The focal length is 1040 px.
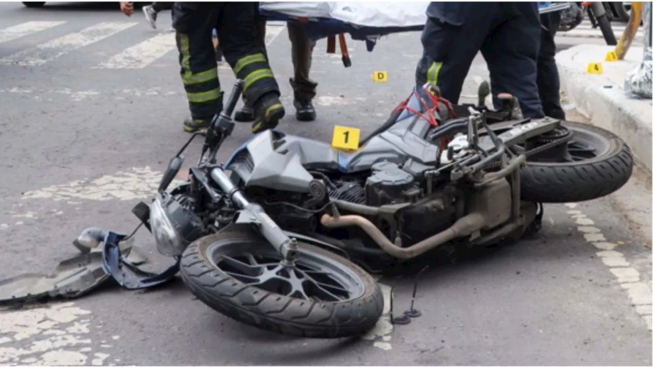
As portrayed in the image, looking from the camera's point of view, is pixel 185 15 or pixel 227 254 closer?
pixel 227 254

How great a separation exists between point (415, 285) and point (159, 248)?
1.00 metres

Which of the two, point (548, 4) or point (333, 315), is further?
point (548, 4)

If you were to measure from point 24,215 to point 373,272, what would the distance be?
187 cm

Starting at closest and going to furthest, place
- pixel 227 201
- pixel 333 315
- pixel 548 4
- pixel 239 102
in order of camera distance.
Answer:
pixel 333 315 → pixel 227 201 → pixel 548 4 → pixel 239 102

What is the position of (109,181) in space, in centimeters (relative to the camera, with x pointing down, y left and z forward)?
(-1, 120, 576)

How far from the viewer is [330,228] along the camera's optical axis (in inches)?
163

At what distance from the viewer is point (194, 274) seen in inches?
139

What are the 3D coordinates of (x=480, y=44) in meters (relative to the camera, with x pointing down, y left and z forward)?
(-0.71, -0.79, 5.34)

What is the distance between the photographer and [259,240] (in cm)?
387

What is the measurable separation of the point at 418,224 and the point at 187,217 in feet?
2.94

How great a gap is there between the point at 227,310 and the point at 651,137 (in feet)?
11.1

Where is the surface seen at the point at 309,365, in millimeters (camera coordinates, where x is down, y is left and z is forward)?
(593, 56, 3402)

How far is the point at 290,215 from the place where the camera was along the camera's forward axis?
4.10m

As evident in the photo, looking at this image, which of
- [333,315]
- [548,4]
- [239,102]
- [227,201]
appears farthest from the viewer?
[239,102]

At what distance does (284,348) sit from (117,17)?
11.6 metres

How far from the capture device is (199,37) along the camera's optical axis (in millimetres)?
6586

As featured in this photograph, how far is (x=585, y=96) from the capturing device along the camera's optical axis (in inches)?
299

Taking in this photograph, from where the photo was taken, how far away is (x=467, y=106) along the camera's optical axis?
490 cm

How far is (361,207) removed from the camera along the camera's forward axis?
4016 millimetres

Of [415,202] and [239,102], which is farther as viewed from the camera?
[239,102]

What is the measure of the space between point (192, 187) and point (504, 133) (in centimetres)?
147

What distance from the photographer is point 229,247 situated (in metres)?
3.83
